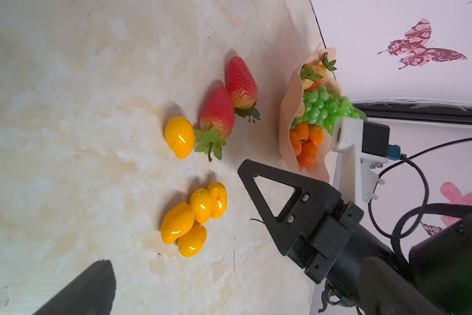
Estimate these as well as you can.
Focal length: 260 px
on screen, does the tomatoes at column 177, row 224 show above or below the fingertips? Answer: above
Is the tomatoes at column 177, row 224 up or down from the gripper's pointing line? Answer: down
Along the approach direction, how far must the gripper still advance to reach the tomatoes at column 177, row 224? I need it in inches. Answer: approx. 4.6 inches
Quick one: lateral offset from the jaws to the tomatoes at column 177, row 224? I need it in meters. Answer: left: 0.052 meters
